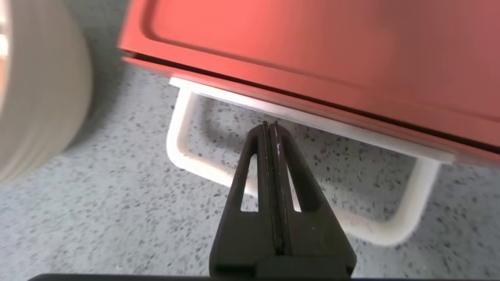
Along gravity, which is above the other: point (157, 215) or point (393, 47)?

Point (393, 47)

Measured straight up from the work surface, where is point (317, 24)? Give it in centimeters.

About 7.6cm

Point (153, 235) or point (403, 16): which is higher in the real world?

Point (403, 16)

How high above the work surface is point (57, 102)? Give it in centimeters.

About 6.1cm

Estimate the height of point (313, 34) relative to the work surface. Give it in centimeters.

About 7.6cm

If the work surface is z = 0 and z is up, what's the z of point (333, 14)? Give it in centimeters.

About 7.5cm

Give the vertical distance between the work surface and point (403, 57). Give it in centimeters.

About 7.6cm

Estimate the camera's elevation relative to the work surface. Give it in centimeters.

About 18.6cm

